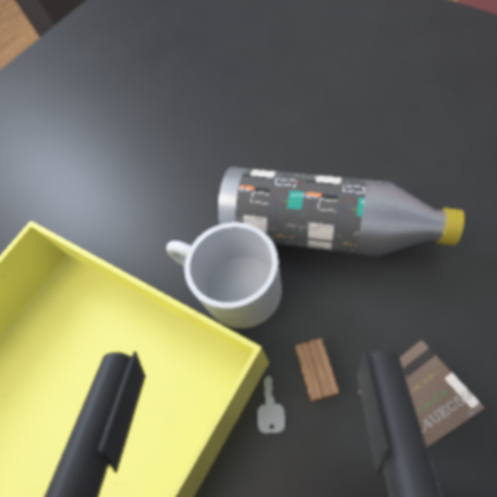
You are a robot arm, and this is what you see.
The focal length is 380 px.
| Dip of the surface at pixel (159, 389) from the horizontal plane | 0 deg |
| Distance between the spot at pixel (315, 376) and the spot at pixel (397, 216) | 14.3 centimetres |
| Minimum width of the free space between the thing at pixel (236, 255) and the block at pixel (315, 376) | 3.8 centimetres |
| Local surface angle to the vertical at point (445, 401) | 58 deg |
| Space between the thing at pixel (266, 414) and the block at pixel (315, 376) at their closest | 2.3 centimetres |
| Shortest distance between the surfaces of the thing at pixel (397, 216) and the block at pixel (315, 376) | 7.8 centimetres |
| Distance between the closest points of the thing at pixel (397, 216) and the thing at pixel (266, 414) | 11.6 centimetres |
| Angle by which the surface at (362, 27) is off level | 0 deg |
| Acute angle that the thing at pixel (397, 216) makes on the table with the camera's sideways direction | 12 deg |
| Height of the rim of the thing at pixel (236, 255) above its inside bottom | 5.3 centimetres |
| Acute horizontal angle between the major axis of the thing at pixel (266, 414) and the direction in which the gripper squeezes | 86 deg |
